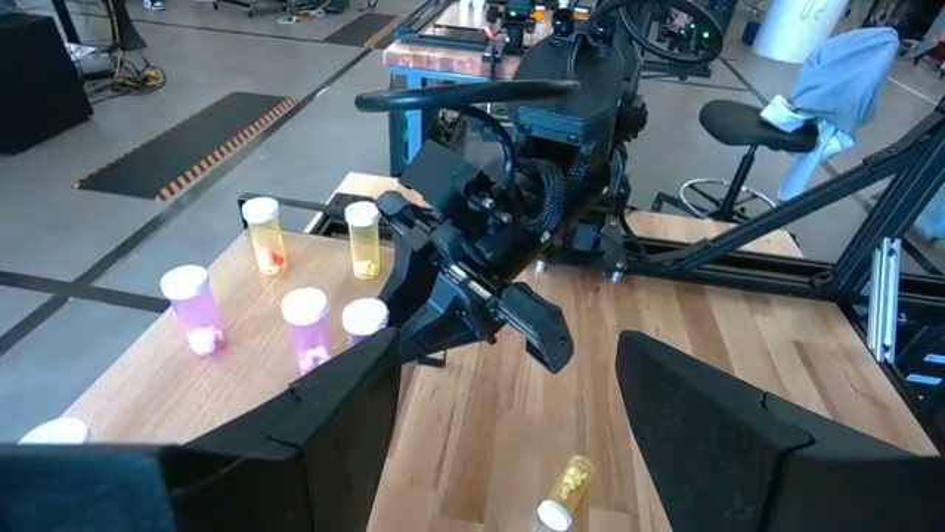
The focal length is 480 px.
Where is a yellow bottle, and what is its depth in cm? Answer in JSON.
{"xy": [362, 215], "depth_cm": 37.1}
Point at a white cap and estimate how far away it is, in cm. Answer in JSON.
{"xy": [303, 305], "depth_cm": 29.0}
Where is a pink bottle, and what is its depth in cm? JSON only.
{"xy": [185, 281], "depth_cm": 30.1}
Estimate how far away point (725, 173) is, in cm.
285.7
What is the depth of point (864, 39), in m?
1.764
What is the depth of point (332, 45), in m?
4.298
